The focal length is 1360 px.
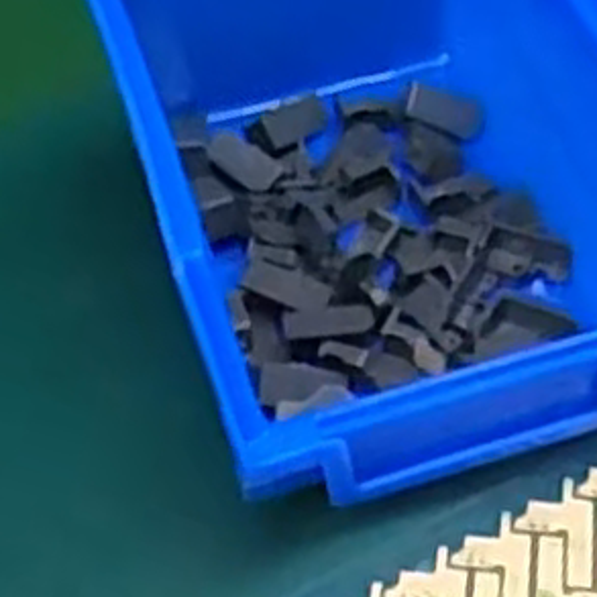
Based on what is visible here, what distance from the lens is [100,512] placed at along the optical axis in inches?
12.06

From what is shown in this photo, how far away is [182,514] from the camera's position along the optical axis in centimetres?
30.4

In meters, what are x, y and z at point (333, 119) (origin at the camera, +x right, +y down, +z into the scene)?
(0.009, -0.047, 0.364)

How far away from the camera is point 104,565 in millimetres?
296

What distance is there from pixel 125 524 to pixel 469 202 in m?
0.117

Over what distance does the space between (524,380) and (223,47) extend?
132 millimetres

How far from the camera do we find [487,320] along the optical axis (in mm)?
321

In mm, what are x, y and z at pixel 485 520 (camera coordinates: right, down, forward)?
(41, 49, 296)

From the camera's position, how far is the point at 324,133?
1.186 ft

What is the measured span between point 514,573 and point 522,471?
2.6 centimetres

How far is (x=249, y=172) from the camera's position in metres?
0.350

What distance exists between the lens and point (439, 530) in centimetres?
29.5

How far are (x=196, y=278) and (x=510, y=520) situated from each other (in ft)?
0.303

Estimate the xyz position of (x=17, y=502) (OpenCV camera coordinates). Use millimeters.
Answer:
(-64, 47, 311)

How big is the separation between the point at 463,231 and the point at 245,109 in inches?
2.75

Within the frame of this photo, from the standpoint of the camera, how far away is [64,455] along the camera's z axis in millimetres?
319

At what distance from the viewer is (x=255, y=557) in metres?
0.294
